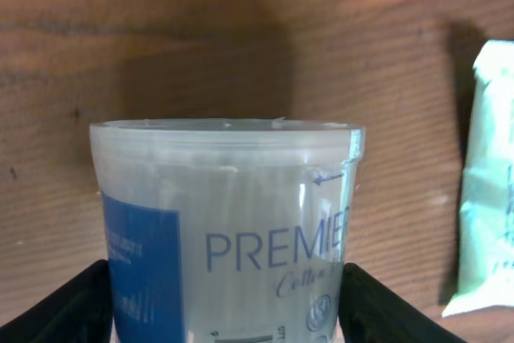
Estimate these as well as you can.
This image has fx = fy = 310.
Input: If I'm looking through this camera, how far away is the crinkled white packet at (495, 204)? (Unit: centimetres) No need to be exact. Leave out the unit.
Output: 15
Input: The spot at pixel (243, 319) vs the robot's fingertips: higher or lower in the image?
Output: lower
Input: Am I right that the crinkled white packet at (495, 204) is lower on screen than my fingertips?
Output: no
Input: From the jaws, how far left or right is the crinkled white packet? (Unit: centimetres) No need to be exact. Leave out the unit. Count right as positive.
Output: 13
